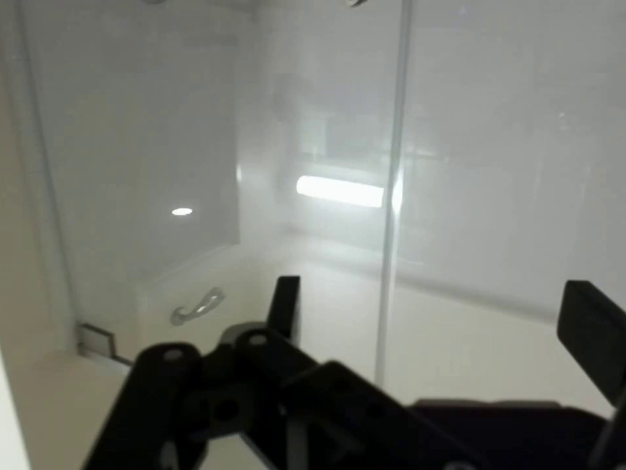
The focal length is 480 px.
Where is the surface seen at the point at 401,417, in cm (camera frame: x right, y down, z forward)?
(1.5, 3.2, 8.2)

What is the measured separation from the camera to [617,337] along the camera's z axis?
123 millimetres

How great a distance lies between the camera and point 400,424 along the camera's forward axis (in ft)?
0.261

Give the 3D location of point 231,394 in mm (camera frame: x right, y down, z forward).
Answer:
(-19, 38, 114)

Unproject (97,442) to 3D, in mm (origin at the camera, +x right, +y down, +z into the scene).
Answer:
(-37, 36, 86)

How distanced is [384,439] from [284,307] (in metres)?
0.065

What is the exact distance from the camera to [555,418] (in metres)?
0.089

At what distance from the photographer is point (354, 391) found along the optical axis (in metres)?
0.090

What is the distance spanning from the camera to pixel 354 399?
0.088 metres

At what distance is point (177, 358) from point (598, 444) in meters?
0.083

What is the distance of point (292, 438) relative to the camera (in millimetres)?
98

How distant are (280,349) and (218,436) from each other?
2.6 cm

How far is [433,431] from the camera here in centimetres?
7.6

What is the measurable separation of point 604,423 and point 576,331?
0.219ft

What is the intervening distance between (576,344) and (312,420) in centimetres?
9.7

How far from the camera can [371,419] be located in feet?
0.271

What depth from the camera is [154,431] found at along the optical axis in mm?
87
